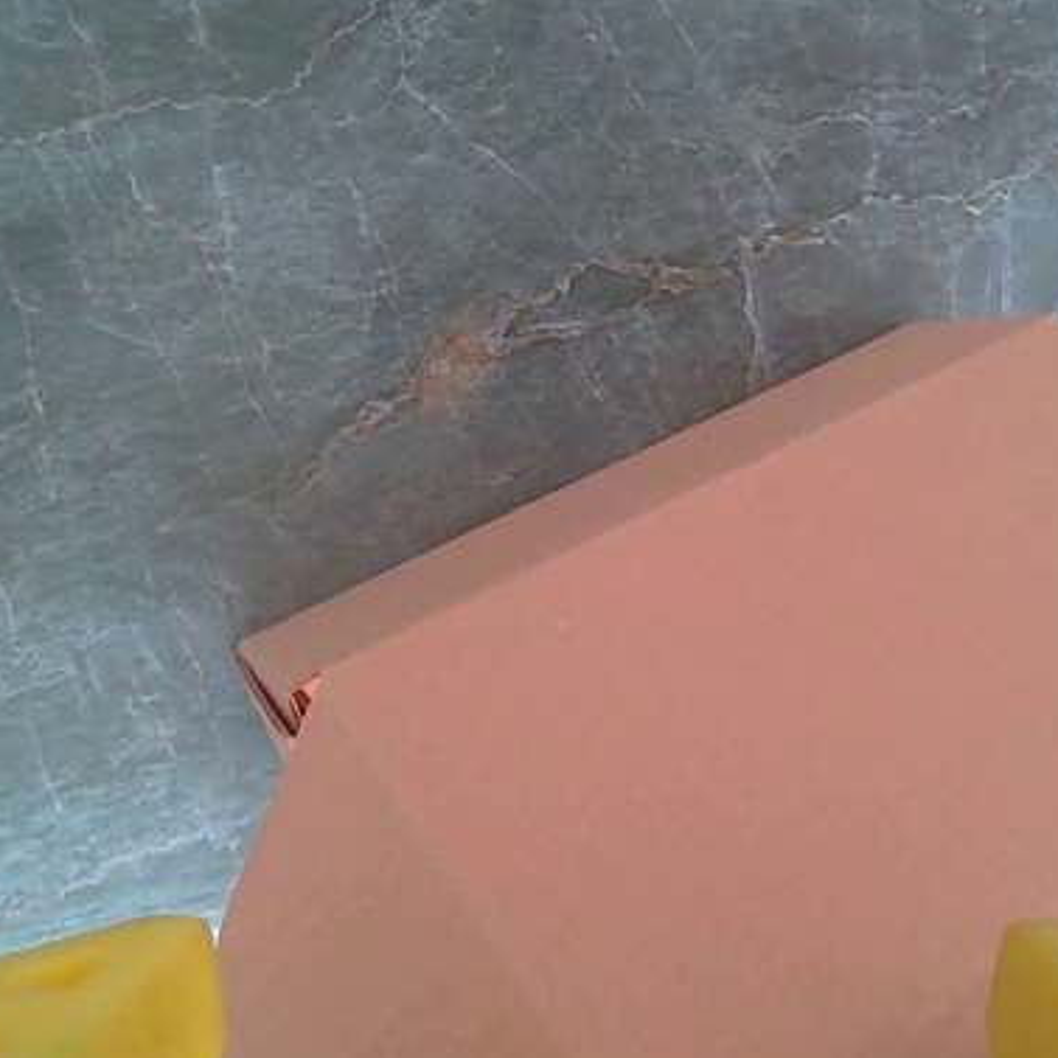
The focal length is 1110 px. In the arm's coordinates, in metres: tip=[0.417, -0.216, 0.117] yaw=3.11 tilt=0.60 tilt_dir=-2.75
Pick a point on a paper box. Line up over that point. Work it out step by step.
Paper box: at (688, 775)
Where the gripper would land: (449, 825)
Gap right in the image ≈ 0.026 m
Gap up in the image ≈ 0.002 m
Image right, in the arm's axes = (cos(yaw), sin(yaw)) = (cos(3.11), sin(3.11)) = (-1.000, 0.032)
Image up, in the arm's axes = (-sin(yaw), cos(yaw)) = (-0.032, -1.000)
Move = gap right · image right + gap up · image up = 0.026 · (-1.000, 0.032) + 0.002 · (-0.032, -1.000) = (-0.026, -0.001) m
Goal = tip + move = (0.417, -0.216) + (-0.026, -0.001) = (0.391, -0.217) m
Length of the move = √((-0.026)² + (-0.001)²) = 0.026 m
Already lined up (within 0.02 m)? 0.026 ≥ 0.02, so no
